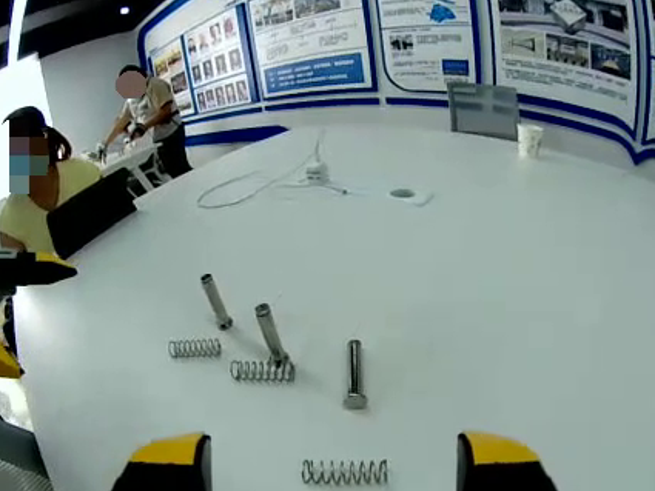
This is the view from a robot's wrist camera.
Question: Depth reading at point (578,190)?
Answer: Approximately 0.51m

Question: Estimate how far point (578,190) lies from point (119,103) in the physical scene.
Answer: Approximately 5.12m

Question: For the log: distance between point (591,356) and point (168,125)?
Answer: Approximately 2.71m

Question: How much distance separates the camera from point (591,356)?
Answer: Approximately 0.20m

